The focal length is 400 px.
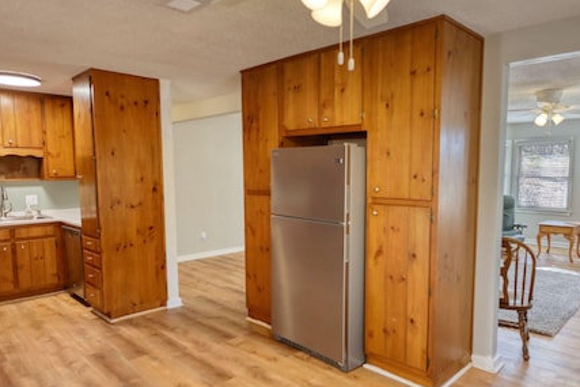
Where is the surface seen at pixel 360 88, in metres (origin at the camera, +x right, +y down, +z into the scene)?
(0.50, -0.72, 2.79)

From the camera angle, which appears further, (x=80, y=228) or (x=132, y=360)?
(x=80, y=228)

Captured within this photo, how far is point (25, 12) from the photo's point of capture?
7.99 feet

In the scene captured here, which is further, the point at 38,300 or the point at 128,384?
the point at 38,300

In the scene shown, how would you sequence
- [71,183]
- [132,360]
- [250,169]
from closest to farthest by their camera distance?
[132,360] → [250,169] → [71,183]

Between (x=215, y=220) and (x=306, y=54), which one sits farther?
(x=215, y=220)

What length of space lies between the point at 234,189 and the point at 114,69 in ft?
11.4

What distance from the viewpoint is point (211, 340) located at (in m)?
3.41

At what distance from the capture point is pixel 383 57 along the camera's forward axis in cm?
265

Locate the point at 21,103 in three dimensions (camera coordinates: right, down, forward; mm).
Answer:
(-3000, -1001, 4739)

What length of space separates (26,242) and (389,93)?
13.5 feet

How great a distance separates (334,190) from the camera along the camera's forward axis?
9.11ft

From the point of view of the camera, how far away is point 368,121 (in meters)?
2.75

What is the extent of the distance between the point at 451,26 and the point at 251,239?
2.35 metres

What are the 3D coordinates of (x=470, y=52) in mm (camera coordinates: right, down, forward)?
(1192, -926, 2609)

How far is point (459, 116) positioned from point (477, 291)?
1249 mm

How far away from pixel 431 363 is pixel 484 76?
1929 millimetres

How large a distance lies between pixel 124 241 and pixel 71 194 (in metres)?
1.94

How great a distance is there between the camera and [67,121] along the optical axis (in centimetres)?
505

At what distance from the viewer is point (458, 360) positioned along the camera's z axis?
8.85 feet

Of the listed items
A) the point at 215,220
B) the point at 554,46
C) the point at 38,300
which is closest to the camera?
the point at 554,46

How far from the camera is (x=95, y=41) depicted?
2.95 metres

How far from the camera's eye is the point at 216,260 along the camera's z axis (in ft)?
21.0
